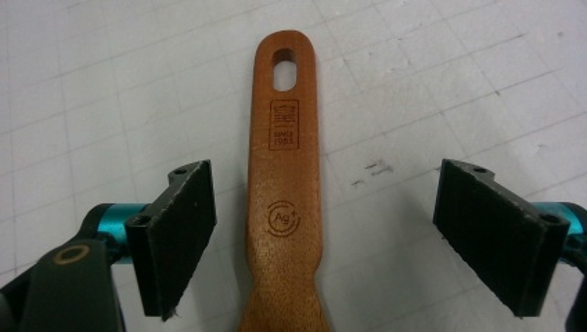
From this vantage point, how far off is the wooden spatula handle near 285,187, in centimeters? Return JSON.
Answer: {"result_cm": 9.9}
Not the pixel distance, the real one: how far is the wooden spatula handle near 285,187 from point 224,96, in centimeters? Return JSON.
Answer: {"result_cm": 5.0}
Need depth of point 104,87 from the camera. Use centimeters. Return JSON.
Answer: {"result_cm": 13.0}
Taking depth into account, what's the distance between point 158,184 and point 104,87, in centimeters? Return JSON.
Answer: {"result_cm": 5.4}
Estimate how far from the lens point 443,264 is. Use centimeters. Return JSON.
Answer: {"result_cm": 9.6}
